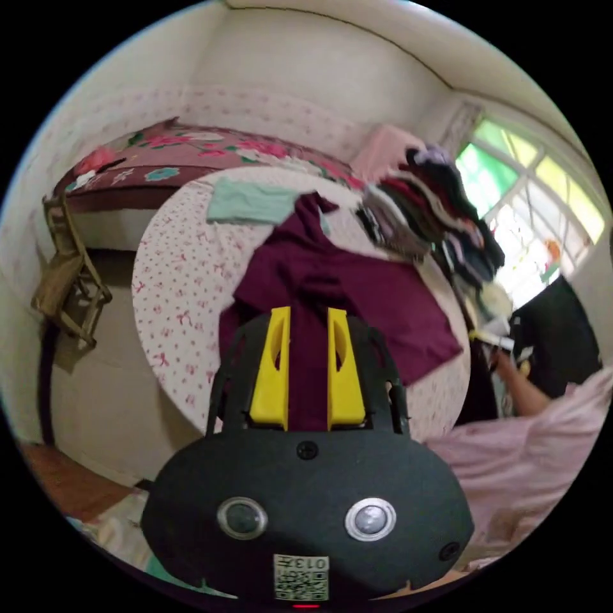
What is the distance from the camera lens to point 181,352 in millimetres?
221

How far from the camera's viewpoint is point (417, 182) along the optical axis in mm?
463

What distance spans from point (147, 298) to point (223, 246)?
187 mm

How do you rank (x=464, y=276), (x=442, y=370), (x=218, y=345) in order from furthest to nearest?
(x=464, y=276) > (x=442, y=370) > (x=218, y=345)

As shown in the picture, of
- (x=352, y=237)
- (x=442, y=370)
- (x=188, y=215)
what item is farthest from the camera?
(x=352, y=237)

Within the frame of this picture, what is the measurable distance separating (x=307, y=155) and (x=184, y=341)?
6.576ft

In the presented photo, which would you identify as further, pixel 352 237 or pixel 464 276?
pixel 464 276

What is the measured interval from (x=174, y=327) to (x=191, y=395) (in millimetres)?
107

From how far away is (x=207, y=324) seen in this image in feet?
0.845

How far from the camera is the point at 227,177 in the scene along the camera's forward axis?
47.9cm

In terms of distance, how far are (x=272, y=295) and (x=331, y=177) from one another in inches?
51.69

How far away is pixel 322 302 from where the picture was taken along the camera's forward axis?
34.5 centimetres

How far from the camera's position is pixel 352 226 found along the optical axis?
2.024 ft

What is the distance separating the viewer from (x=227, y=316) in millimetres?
257

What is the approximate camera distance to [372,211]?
637 mm

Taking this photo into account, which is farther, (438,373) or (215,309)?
(438,373)

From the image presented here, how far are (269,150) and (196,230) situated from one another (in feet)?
4.430

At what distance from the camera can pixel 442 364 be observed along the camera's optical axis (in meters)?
0.430

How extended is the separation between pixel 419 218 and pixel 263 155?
116.1 centimetres

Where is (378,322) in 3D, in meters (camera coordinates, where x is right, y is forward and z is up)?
(0.162, 0.395, -0.027)

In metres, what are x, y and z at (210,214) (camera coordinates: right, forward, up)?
(-0.239, 0.362, 0.235)

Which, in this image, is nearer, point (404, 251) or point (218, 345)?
point (218, 345)

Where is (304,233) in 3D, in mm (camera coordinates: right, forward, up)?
(-10, 448, 204)
